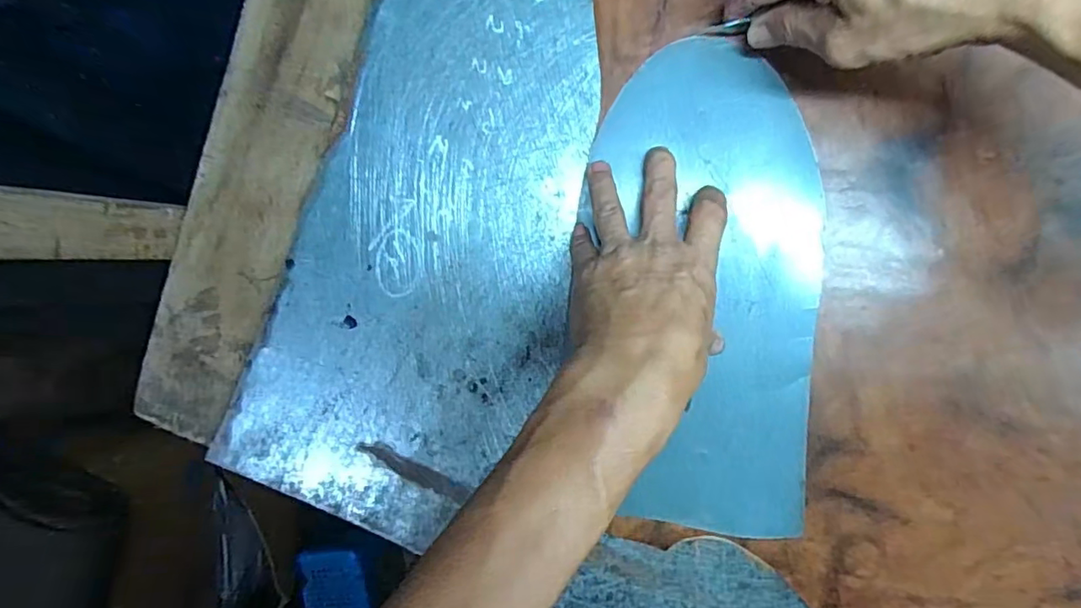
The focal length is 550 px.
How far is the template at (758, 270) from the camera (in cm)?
35.6
